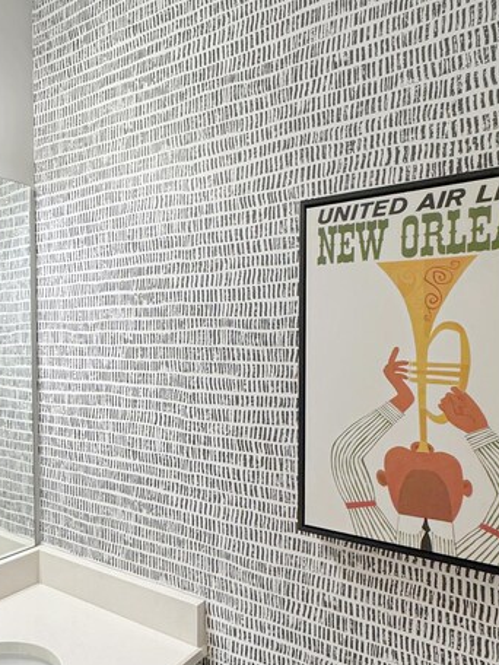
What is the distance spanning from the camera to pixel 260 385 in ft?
3.86

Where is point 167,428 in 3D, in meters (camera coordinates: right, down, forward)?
(-0.20, 0.23, 1.30)

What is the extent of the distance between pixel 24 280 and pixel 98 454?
0.54 metres

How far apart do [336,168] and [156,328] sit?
52cm

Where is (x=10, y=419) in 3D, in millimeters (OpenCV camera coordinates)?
(-664, 243, 1496)

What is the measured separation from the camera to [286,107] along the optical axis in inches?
46.8

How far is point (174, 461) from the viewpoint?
129cm

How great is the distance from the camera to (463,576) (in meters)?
0.96

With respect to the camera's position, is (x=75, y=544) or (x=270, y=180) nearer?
(x=270, y=180)

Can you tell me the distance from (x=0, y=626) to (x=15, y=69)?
146 cm

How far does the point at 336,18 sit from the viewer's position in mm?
1146

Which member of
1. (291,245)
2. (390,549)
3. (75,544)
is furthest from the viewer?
(75,544)

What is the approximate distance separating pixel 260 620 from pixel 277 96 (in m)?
1.07

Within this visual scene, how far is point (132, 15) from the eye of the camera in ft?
4.68

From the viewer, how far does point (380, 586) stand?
1.03 metres

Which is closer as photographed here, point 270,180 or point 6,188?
point 270,180

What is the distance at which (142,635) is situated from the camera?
1.26 m

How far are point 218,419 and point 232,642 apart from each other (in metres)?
0.50

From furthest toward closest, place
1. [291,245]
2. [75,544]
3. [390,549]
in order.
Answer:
[75,544]
[291,245]
[390,549]

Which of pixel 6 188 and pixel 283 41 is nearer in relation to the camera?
pixel 283 41

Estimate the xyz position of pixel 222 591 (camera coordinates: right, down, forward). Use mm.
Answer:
(-61, 583, 1210)

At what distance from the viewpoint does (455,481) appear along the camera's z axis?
94 cm

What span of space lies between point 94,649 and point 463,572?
805mm
